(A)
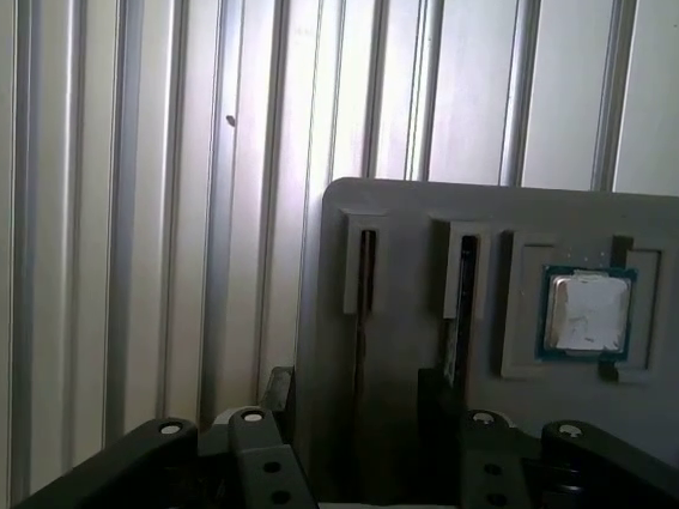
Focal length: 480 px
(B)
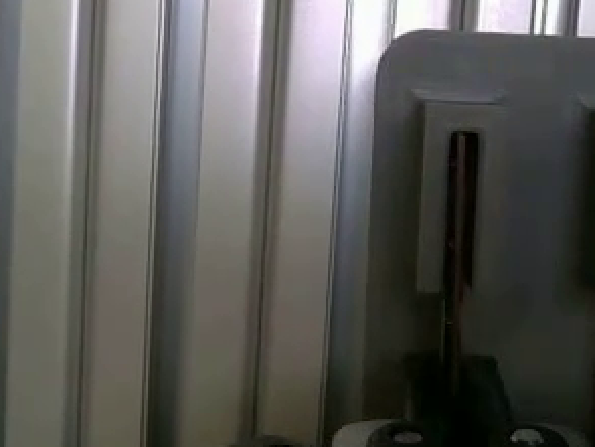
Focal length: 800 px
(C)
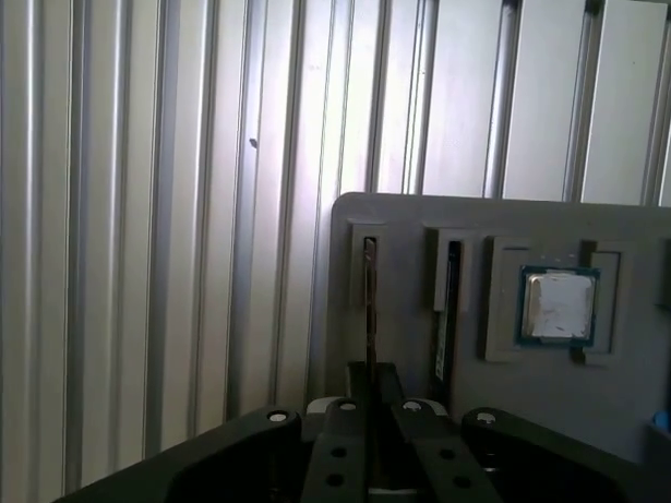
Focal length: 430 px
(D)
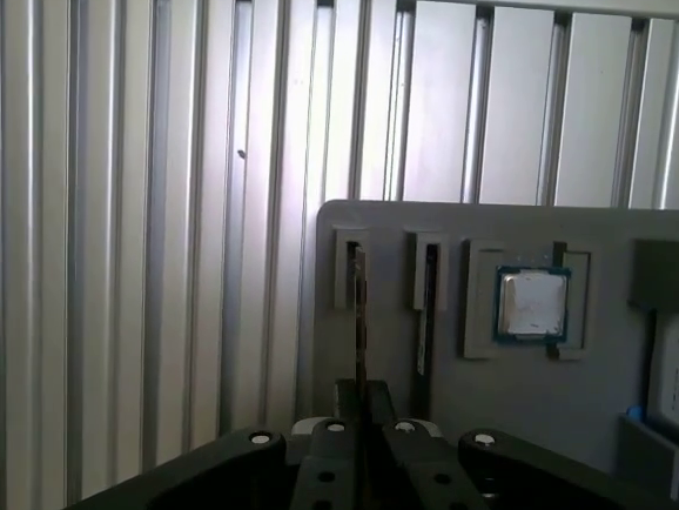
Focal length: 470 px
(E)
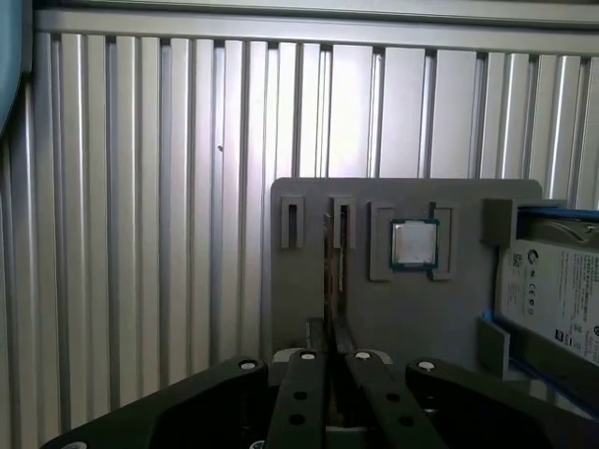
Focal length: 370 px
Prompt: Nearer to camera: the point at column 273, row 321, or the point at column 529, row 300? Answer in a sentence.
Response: Between the point at column 273, row 321 and the point at column 529, row 300, the one that comes first in depth is the point at column 529, row 300.

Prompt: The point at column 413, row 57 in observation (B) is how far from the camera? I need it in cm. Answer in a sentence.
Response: Measured from the camera, the point at column 413, row 57 in observation (B) is 16.0 centimeters away.

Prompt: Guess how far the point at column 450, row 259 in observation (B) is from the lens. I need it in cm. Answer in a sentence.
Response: The distance between the camera and the point at column 450, row 259 in observation (B) comes out to 16.6 centimeters.

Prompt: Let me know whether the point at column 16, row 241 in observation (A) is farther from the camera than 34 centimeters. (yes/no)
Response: No.

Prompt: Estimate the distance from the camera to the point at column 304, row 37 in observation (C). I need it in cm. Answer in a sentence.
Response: The z-distance from the camera to the point at column 304, row 37 in observation (C) is 20.1 centimeters.

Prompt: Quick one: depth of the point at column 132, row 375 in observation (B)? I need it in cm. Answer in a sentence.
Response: Looking through the camera, the point at column 132, row 375 in observation (B) is about 18.6 centimeters away.

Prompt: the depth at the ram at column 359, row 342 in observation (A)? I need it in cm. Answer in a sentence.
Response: From the lens, the ram at column 359, row 342 in observation (A) is about 19.0 centimeters away.

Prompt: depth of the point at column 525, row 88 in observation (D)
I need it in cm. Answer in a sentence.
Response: The distance between the lens and the point at column 525, row 88 in observation (D) is 23.5 centimeters.

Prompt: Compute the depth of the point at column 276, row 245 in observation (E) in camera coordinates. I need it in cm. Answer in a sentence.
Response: The photo places the point at column 276, row 245 in observation (E) at a depth of 27.6 centimeters.

